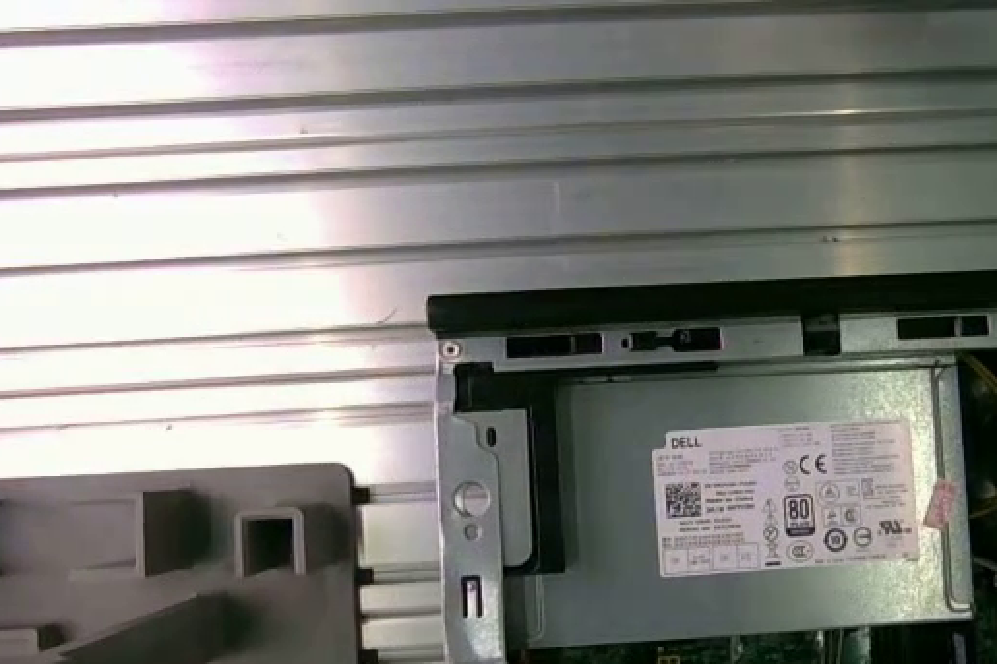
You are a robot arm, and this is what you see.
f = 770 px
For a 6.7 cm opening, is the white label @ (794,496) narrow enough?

Yes.

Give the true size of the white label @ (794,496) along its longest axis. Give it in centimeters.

7.8 cm.

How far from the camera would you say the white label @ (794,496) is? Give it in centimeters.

22.6 cm.

